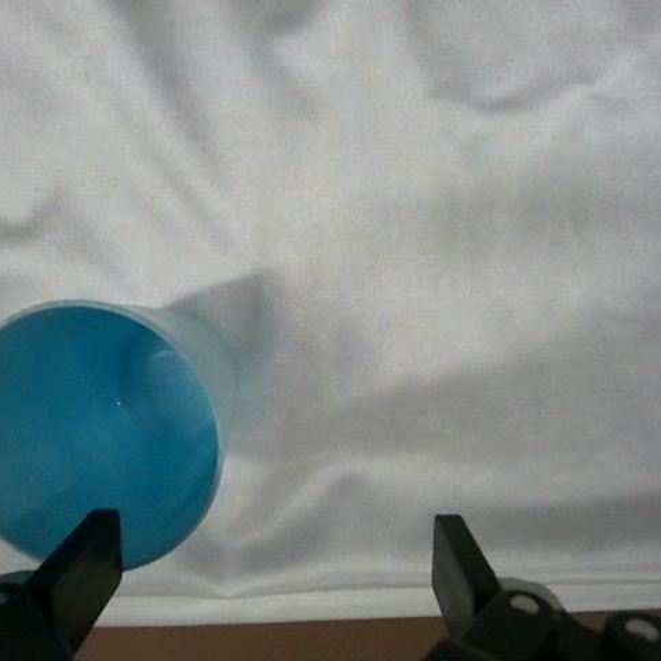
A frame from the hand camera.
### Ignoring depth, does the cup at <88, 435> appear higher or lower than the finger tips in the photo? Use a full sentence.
The cup at <88, 435> is higher in the photo.

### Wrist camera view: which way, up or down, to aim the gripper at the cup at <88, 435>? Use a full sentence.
To point straight at the cup at <88, 435>, the robot's hand shifts in its camera picture up.

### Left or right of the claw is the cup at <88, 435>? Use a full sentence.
In this image, the cup at <88, 435> sits on the gripper's left.

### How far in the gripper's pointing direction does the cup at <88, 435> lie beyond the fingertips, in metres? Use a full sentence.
The axial distance from the jaws to the cup at <88, 435> is 0.036 m.

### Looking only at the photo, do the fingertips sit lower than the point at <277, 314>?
Yes.

